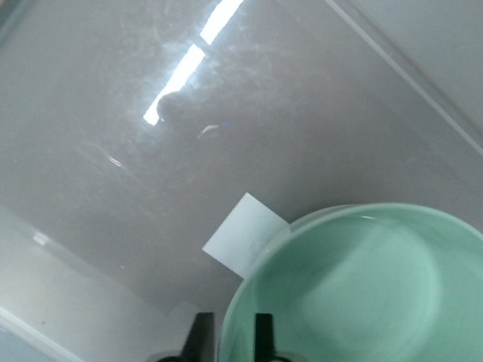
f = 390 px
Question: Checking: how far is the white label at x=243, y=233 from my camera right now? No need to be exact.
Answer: Approximately 183 millimeters.

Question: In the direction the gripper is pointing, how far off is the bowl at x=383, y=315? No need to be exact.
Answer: Approximately 31 millimeters.

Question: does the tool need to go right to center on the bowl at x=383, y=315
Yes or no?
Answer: Yes.

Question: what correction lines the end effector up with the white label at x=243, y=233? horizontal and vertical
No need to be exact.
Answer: Right: 3 millimeters, up: 40 millimeters.

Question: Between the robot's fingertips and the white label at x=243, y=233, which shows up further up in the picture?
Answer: The white label at x=243, y=233.

